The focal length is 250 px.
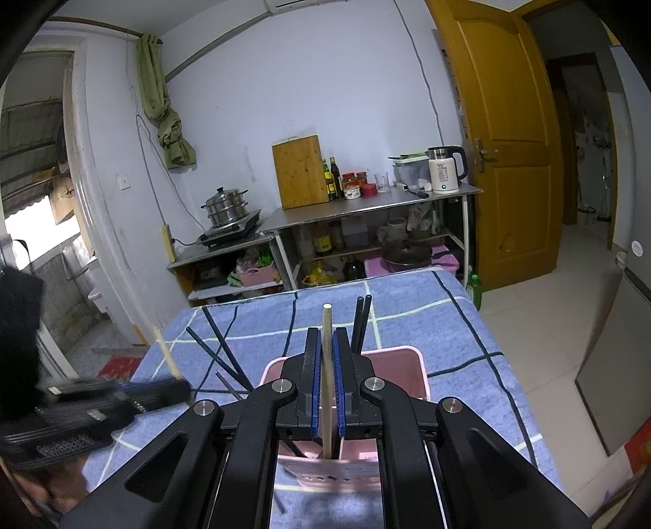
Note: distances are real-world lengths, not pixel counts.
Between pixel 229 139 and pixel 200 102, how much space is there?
401mm

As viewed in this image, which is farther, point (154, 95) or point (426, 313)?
point (154, 95)

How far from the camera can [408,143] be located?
4.518 ft

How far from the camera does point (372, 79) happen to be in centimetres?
120.5

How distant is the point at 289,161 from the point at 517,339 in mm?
1698

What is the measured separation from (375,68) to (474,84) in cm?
63.1

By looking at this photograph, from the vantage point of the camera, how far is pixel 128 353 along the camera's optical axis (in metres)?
1.662

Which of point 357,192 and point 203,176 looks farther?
point 203,176

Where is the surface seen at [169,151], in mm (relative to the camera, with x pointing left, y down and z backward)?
(1063, -848, -1347)

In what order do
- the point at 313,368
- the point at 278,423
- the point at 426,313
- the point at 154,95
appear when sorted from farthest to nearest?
the point at 154,95
the point at 426,313
the point at 313,368
the point at 278,423

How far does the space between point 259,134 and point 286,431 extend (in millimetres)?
1707

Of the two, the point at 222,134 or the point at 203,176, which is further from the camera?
the point at 203,176

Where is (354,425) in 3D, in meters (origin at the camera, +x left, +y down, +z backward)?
(-0.009, 0.046, -0.065)

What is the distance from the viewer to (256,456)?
5.0 cm

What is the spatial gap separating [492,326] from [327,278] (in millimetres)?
1079

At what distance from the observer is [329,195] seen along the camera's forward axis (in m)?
1.517

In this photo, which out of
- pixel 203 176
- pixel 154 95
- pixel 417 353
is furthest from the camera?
pixel 203 176

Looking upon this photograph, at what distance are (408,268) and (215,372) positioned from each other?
1.088m

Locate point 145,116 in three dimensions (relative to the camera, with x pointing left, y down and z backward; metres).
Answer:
(1.182, -1.047, -1.092)

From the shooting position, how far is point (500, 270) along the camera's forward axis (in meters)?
1.346

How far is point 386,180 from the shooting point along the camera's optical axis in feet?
4.555

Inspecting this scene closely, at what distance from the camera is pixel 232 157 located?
1.489 metres

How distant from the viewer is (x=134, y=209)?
1080mm
